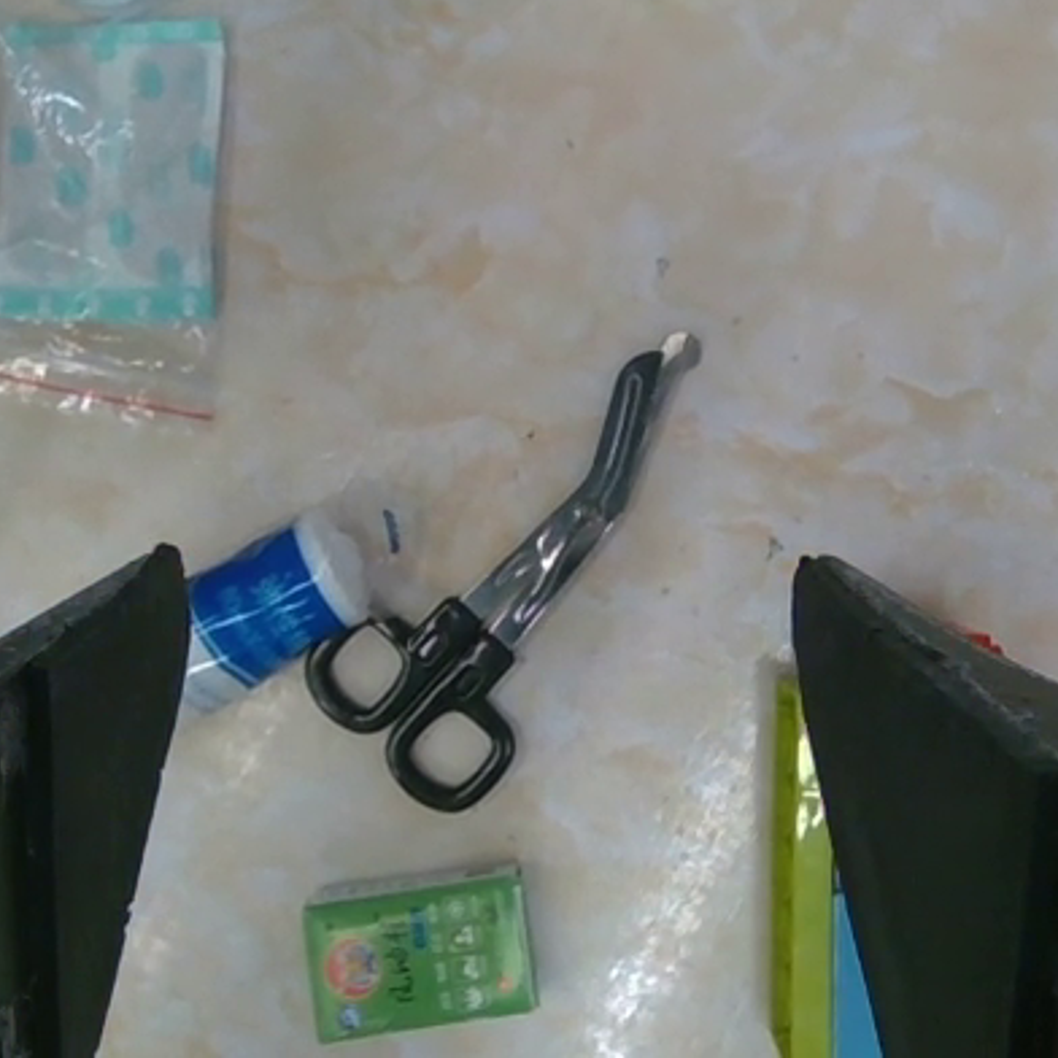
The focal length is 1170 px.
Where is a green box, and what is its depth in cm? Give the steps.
Pixel: (422, 951)
Edges: (309, 967), (531, 939)
Span in the image = sqrt((531 - 309)^2 + (967 - 939)^2) = 224 px
Actual span: about 5.9 cm
Depth = focal length * actual span / span in the image = 1170 * 5.9 / 224 = 30.8 cm
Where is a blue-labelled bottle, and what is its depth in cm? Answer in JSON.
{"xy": [279, 600], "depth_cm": 29.7}
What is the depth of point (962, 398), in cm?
32.6
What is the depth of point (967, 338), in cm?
32.7
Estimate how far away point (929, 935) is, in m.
0.101
